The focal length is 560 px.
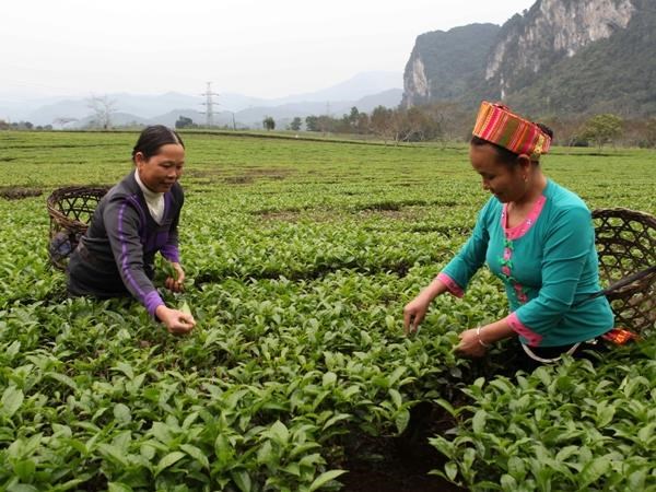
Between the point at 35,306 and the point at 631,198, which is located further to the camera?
the point at 631,198

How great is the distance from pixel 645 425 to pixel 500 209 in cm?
133

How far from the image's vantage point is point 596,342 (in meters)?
3.13

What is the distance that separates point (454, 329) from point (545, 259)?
2.67ft

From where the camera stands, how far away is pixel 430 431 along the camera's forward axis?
10.2ft

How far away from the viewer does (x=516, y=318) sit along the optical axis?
2.82 m

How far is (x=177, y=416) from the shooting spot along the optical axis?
2432mm

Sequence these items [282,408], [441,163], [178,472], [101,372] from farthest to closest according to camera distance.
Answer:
[441,163], [101,372], [282,408], [178,472]

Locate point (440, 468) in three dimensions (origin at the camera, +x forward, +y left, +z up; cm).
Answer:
(295, -59, -116)

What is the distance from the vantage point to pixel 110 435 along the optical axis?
2.24 m

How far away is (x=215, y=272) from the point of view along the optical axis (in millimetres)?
5227

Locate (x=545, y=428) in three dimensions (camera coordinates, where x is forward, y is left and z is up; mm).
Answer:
(2340, -901, -756)

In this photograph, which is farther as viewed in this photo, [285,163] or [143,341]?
[285,163]

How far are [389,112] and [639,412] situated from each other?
75971 millimetres

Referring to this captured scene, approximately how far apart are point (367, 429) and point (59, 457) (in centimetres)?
125

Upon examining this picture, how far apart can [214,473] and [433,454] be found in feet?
4.58

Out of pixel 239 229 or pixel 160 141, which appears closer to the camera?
pixel 160 141

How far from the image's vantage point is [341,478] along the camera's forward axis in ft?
8.95

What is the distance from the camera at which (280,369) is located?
114 inches

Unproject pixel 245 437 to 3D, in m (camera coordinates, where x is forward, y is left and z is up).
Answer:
(2.24, 0.33, -0.76)

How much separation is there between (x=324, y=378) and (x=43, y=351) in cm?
160

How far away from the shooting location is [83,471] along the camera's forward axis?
2104 mm

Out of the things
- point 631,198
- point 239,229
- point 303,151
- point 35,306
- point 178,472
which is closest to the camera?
point 178,472
